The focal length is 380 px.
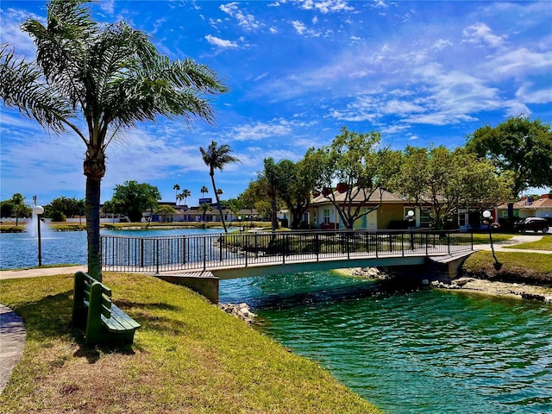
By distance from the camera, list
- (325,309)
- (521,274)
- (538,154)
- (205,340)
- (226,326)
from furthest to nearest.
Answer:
(538,154) → (521,274) → (325,309) → (226,326) → (205,340)

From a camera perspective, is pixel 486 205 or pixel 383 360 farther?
pixel 486 205

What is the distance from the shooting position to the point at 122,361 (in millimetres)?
4852

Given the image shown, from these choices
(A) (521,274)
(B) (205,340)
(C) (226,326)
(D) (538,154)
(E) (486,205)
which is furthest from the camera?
(D) (538,154)

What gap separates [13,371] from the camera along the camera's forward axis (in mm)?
4418

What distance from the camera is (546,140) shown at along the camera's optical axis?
115 feet

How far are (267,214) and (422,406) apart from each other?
65.4 m

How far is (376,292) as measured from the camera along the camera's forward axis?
1683 cm

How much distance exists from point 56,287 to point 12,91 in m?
4.66

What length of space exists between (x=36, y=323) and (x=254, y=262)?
28.8 feet

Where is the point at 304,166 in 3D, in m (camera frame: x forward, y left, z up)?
(30.83, -2.37, 3.37)

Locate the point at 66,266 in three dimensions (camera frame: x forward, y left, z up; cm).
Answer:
(1384, 772, -218)

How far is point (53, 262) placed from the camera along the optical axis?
73.0 ft

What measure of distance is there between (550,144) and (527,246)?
18.6 meters

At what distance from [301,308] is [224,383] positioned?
31.7 ft

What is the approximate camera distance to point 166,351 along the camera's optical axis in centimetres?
555

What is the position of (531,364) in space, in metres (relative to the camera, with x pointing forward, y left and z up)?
(8.18, -5.57, -3.43)

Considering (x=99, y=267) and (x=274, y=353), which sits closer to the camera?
(x=274, y=353)

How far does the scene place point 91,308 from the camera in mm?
5164

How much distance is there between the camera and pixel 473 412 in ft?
19.8

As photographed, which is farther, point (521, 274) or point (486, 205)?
point (486, 205)

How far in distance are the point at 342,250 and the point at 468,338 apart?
7.60 meters

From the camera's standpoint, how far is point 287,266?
1463 cm
